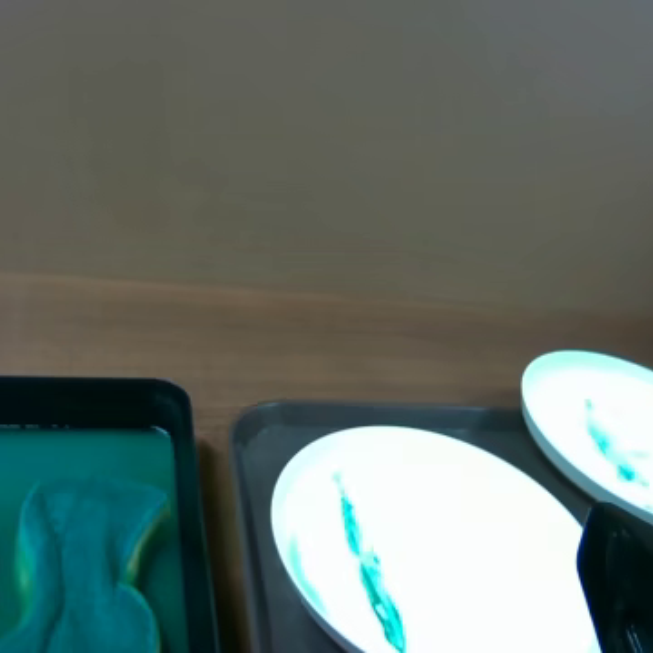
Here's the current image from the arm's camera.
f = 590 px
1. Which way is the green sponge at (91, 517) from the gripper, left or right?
left
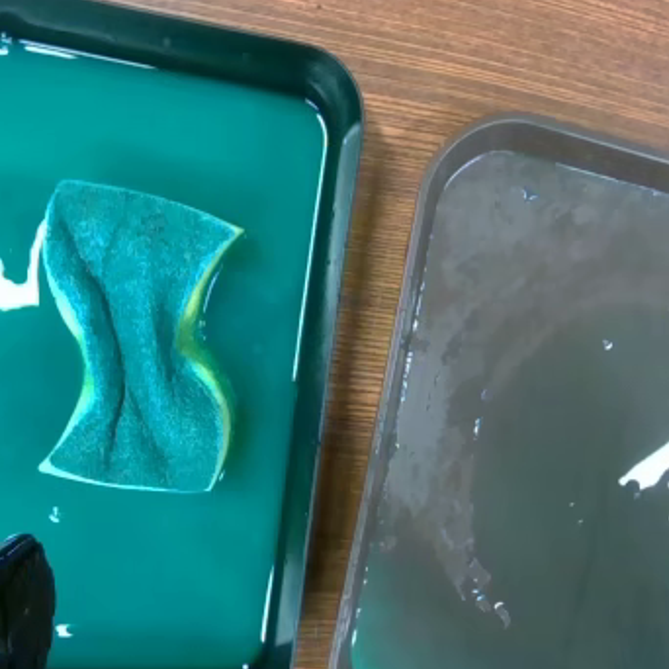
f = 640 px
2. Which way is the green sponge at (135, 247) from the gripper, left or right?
left
